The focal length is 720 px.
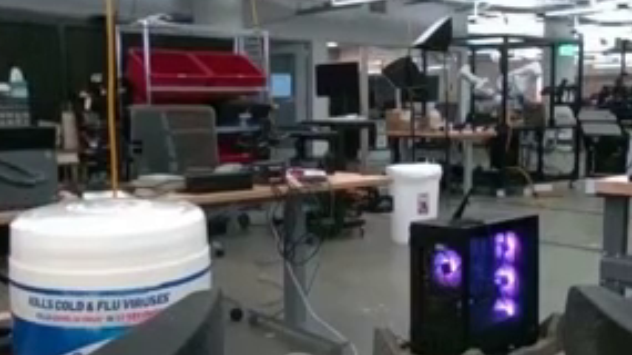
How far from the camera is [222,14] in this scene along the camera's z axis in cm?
538.9

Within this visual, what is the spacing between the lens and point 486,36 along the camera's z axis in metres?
5.244

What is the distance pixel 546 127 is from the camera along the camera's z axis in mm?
4921

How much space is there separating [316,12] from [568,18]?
189.3 cm

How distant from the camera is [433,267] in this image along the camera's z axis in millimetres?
2276

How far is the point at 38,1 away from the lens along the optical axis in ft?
16.474

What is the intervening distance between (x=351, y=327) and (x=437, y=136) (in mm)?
2117

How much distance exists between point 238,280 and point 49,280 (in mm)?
3706

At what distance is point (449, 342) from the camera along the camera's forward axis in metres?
2.226

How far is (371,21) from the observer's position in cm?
548.5

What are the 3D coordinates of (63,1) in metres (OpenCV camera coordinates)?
(-1.786, -1.244, 5.086)

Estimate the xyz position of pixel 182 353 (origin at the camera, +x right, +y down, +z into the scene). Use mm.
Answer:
(-16, 21, 84)

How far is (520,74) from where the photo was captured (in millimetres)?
5127

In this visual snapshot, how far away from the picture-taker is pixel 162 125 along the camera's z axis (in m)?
2.984

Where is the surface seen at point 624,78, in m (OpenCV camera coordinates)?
(2.089, -0.669, 4.850)
